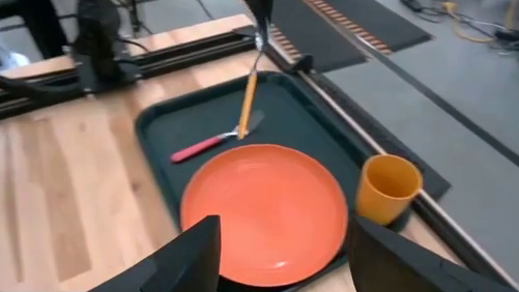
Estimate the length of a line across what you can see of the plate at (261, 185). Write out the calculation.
Physical size ≈ 24.5 cm
Edges: (218, 155), (315, 272)
Size in the image = √((315 − 218)² + (272 − 155)²) = 152 px
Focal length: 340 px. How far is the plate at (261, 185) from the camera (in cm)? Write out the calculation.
Depth = focal length × physical size ÷ size in the image = 340 × 24.5 ÷ 152 = 54.8 cm
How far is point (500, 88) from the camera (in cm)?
225.9
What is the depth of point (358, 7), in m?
2.99
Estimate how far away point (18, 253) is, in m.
0.50
